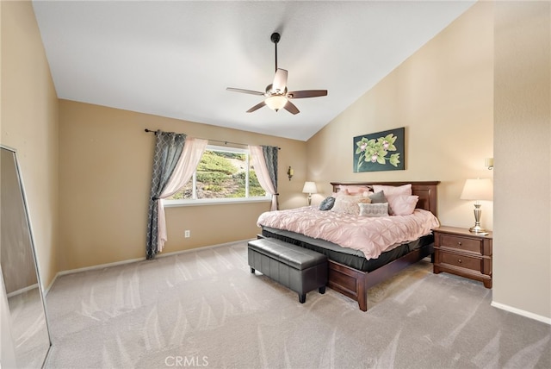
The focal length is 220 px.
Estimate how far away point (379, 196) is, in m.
3.699
